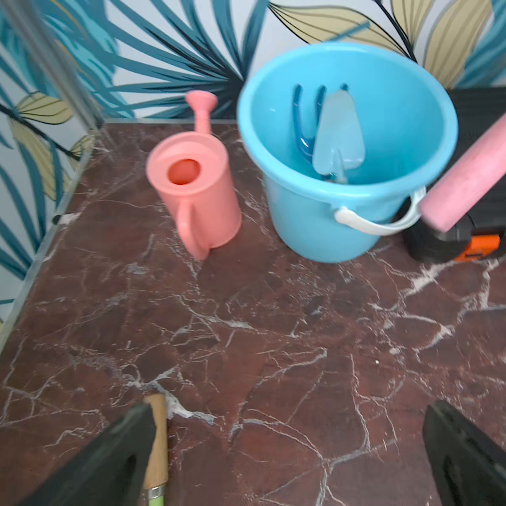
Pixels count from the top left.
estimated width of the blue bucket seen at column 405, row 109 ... 0.193 metres
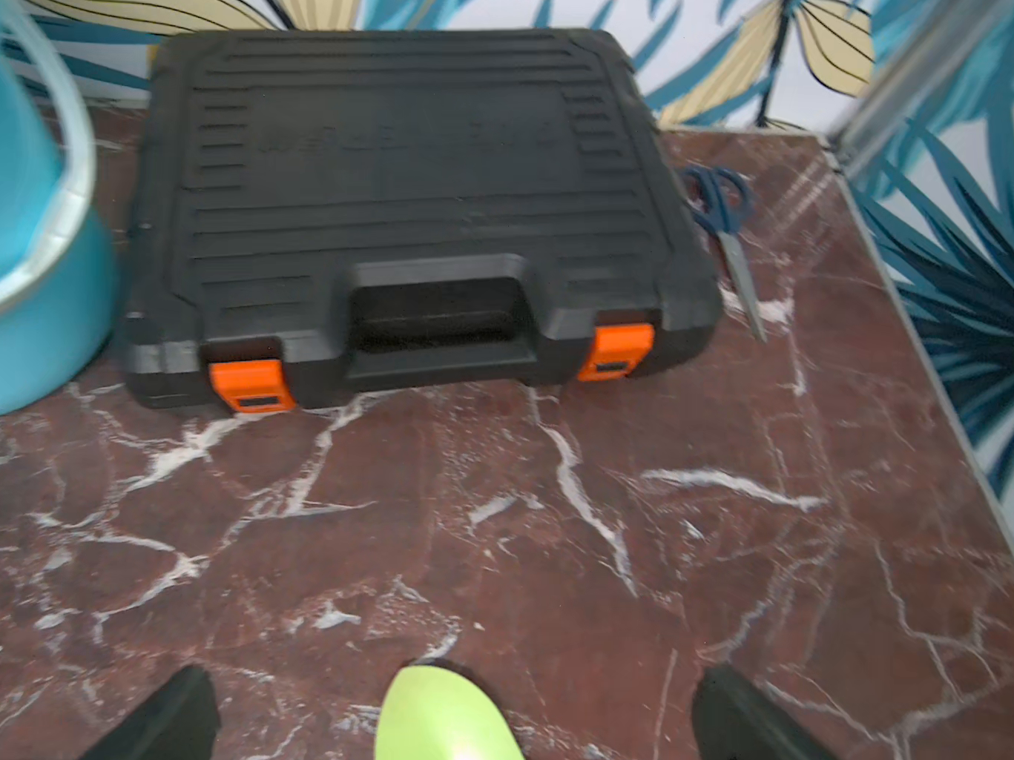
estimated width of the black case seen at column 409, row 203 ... 0.351 metres
